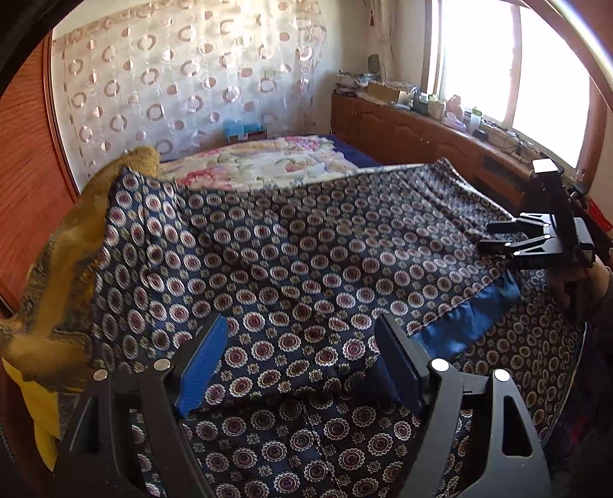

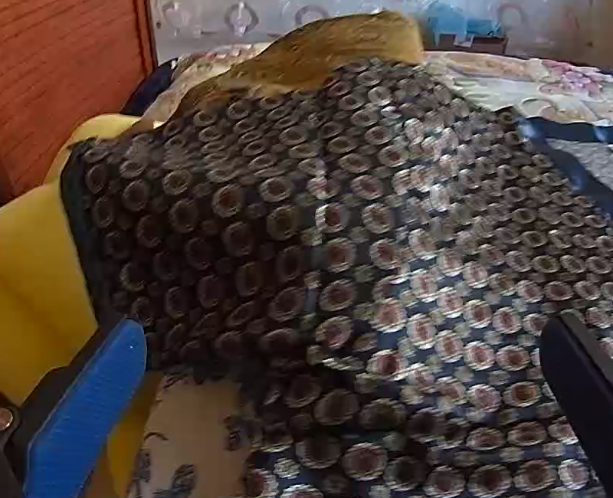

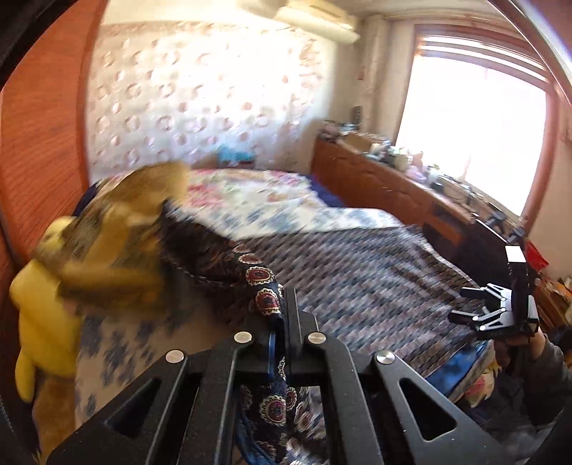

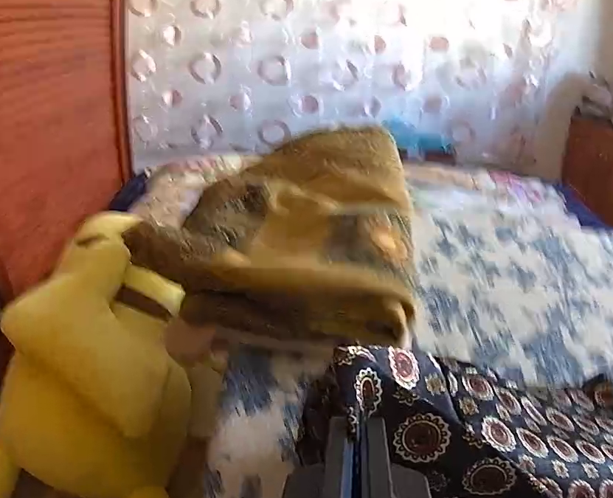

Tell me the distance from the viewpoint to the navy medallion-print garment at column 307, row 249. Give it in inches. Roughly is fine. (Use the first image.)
9 inches

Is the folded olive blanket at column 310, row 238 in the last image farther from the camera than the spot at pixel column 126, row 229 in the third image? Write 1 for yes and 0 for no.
1

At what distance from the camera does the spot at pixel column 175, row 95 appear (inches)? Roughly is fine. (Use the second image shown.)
43 inches

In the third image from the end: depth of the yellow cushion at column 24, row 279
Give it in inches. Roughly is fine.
13 inches

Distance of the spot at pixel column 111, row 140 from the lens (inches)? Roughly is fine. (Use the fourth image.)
44 inches

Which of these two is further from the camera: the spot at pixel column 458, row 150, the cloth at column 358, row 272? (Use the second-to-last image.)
the spot at pixel column 458, row 150

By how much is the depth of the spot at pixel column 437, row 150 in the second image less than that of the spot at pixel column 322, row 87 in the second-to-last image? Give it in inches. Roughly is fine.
64 inches

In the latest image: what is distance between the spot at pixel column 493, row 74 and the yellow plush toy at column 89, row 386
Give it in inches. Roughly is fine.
89 inches

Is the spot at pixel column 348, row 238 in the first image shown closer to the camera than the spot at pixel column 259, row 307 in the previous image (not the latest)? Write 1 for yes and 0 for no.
0

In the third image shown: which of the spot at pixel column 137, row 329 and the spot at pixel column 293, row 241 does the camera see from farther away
the spot at pixel column 293, row 241

